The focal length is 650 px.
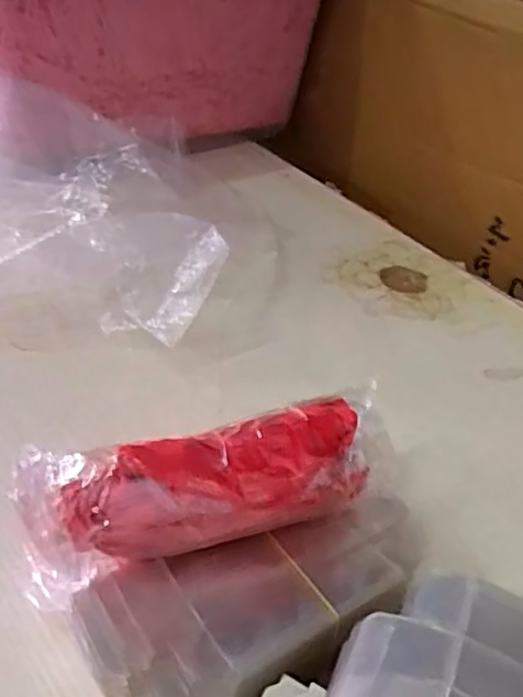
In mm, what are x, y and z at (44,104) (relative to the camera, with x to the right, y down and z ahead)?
(-244, -274, 709)

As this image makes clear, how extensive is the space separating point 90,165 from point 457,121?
491 millimetres

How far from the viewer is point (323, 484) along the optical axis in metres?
0.392

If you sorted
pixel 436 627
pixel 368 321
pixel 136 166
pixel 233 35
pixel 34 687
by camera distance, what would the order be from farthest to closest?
pixel 233 35 → pixel 136 166 → pixel 368 321 → pixel 34 687 → pixel 436 627

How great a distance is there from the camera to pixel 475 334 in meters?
0.667

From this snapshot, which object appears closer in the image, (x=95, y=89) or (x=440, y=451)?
(x=440, y=451)

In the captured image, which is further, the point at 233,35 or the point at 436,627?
the point at 233,35

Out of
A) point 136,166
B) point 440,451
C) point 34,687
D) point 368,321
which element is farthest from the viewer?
point 136,166

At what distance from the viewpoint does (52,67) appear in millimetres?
733

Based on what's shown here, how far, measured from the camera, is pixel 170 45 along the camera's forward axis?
0.820 metres

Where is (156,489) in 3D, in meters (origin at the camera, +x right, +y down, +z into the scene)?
(-0.057, 0.075, 0.349)

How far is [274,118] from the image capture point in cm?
98.6

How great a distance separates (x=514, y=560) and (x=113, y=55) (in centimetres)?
69.3

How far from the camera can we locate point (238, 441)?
0.379 m

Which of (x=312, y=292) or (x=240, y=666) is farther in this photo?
(x=312, y=292)

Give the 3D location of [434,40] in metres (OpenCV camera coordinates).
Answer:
(0.229, -0.409, 0.851)

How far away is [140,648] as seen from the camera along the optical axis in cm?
33.1

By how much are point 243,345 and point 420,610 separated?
33.7cm

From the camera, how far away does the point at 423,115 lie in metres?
0.909

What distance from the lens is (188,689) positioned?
0.317 metres

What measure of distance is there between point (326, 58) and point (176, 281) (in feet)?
2.035

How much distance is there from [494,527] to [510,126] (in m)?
0.535

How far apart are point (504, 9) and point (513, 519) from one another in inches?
23.25
